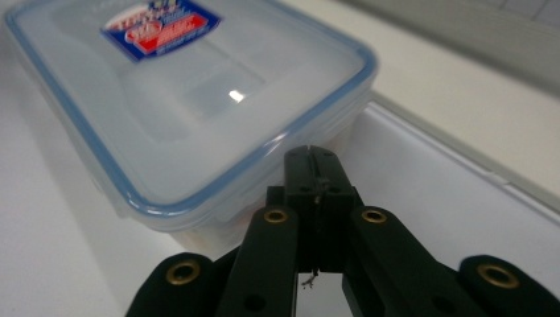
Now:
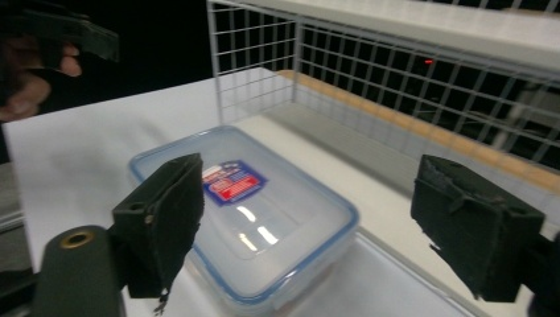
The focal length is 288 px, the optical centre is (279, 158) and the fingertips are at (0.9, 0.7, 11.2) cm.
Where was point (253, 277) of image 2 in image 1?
[179, 171]
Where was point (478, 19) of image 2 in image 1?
out of view
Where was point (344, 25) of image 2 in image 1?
out of view
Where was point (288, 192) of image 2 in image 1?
[254, 33]
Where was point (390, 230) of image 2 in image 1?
[422, 96]
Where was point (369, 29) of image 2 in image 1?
out of view
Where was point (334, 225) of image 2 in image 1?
[331, 79]
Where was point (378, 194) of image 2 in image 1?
[405, 49]
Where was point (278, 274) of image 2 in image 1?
[223, 162]
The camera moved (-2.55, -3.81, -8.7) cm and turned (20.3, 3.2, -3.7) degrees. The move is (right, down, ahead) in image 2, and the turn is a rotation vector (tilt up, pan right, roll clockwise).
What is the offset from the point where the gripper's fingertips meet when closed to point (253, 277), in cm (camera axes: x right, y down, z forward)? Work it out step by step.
Same point in image 1: (179, 171)
Lens distortion: small
With the camera's turn undone = (179, 171) rotated by (-20.3, -3.2, 3.7) degrees = (147, 273)
Disparity in x = 147 − 253 = -106 px
Pixels from centre = 147 − 279 = -132 px
Depth = (focal length × move right − pixels from centre × move ahead) ÷ disparity = (288 × (-2.55) − (-132) × (-8.7)) ÷ (-106) = (-734.4 − 1148.4) ÷ (-106) = -1882.8 ÷ (-106) = 17.8 cm
Right of the camera = (x − centre x) × depth ÷ focal length = (253 − 279) × 17.8 ÷ 288 = -1.6 cm
Down from the camera = (y − centre y) × depth ÷ focal length = (277 − 158) × 17.8 ÷ 288 = 7.4 cm
From the fingertips = (right, down, depth) − fingertips = (-1.6, 7.4, 17.8) − (0.9, 0.7, 11.2) = (-2.5, 6.7, 6.6) cm
If I closed now, would that point be between the fingertips? no
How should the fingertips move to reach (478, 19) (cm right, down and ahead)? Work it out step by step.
Same point in image 1: out of view, so can't triangulate
Estimated depth ≈ 23.2 cm
Right of the camera ≈ 16.2 cm
Down from the camera ≈ -11.3 cm
From the fingertips = (right, down, depth) − fingertips = (16.2, -11.3, 23.2) − (0.9, 0.7, 11.2) = (15.3, -12.0, 12.0) cm
If I closed now, would that point be between the fingertips? no
